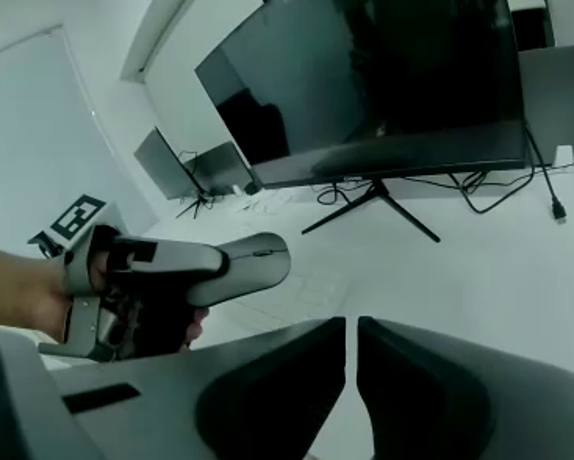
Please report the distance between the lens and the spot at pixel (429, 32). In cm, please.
18.5 cm
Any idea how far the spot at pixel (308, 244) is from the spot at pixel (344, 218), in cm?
10.2 cm
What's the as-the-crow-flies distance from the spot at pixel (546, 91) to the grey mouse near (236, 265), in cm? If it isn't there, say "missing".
53.6 cm
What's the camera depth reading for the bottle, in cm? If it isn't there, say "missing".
missing
